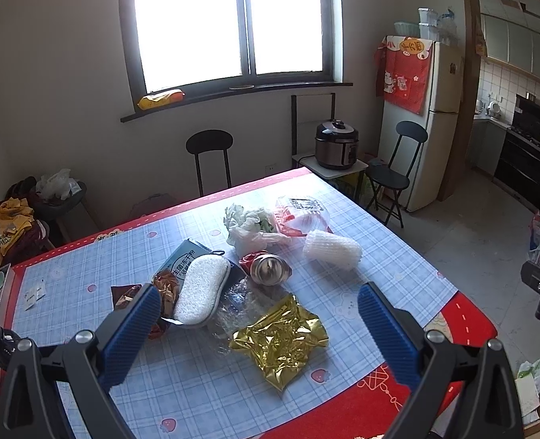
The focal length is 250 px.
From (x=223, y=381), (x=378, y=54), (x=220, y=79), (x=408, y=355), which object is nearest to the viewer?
(x=408, y=355)

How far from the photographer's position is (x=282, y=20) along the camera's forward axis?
1.260 m

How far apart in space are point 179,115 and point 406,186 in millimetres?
1393

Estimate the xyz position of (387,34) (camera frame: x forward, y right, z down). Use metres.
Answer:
(1.404, 0.976, -1.503)

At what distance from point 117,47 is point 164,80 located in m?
0.373

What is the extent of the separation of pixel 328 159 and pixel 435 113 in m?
0.868

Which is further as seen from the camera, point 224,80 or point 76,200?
point 224,80

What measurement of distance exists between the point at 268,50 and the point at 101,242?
1.500 metres

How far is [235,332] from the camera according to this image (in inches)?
14.11

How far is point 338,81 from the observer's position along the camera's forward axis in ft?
5.261

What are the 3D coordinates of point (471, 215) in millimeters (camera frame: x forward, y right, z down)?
(1765, 1939, -31)

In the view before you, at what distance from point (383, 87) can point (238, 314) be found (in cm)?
195.8

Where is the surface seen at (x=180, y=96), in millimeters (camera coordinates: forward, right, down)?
(1148, -477, -665)

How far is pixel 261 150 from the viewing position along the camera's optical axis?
62.70 inches

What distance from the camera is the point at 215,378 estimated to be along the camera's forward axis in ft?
1.089

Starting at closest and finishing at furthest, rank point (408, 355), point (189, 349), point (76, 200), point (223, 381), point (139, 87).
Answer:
point (408, 355) < point (223, 381) < point (189, 349) < point (76, 200) < point (139, 87)

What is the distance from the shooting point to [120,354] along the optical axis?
6.6cm

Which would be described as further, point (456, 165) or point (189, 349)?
point (456, 165)

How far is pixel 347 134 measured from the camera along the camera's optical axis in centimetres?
135.4

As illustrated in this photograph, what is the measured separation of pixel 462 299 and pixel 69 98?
1.723 metres

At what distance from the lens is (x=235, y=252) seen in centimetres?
56.2

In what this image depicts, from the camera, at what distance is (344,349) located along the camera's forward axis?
0.366 metres

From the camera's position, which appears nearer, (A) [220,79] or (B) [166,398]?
(B) [166,398]
